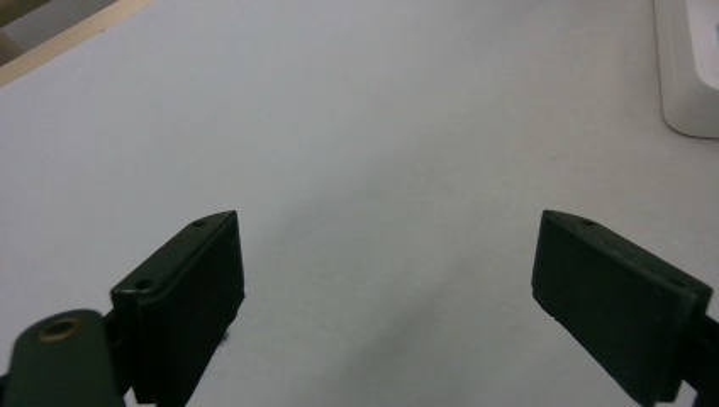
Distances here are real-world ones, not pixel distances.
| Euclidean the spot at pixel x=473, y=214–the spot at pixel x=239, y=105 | 171 millimeters |
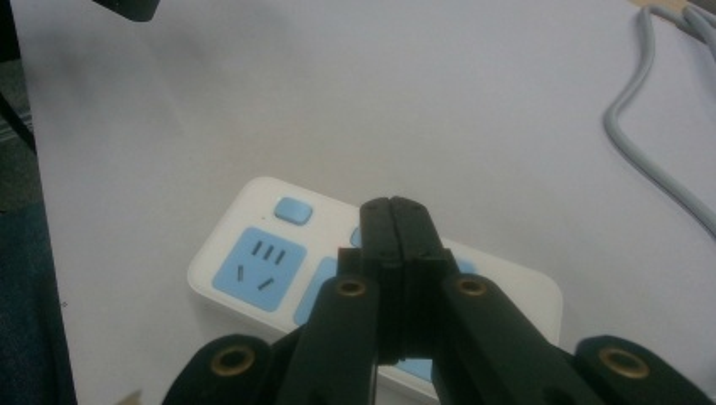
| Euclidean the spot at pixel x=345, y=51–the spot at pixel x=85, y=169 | 207 millimeters |
